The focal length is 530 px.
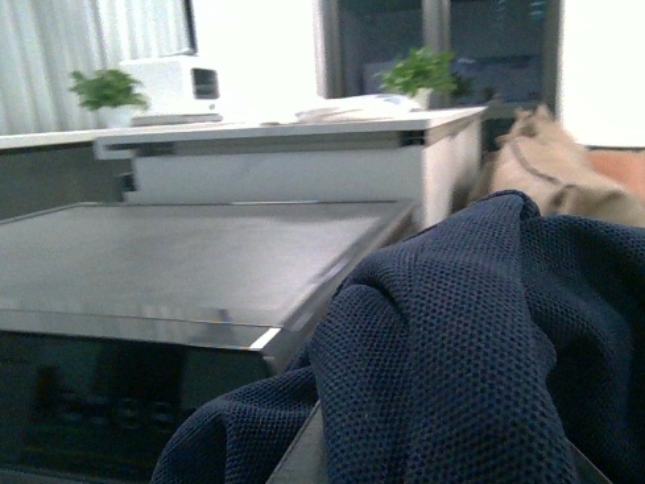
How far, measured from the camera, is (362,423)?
66 mm

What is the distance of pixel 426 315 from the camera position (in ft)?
0.229

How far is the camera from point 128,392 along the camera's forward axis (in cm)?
33.9

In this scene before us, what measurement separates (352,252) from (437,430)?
45.3cm

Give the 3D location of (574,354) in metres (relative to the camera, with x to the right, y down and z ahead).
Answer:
(0.043, 0.019, 0.086)

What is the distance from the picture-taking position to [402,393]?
0.220ft

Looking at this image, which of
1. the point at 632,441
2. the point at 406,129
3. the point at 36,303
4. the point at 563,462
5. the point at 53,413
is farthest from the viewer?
the point at 406,129

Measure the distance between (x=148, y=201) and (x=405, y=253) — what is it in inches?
35.76

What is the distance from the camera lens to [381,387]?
68 mm

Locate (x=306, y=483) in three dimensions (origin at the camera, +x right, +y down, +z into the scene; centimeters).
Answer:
(-0.2, 2.9, 6.3)

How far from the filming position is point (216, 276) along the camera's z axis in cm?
46.3

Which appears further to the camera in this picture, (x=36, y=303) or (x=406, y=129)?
(x=406, y=129)

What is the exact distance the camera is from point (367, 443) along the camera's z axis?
0.210 feet

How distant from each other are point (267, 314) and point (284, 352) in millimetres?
49

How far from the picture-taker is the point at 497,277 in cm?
7.3

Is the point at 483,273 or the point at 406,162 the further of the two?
the point at 406,162
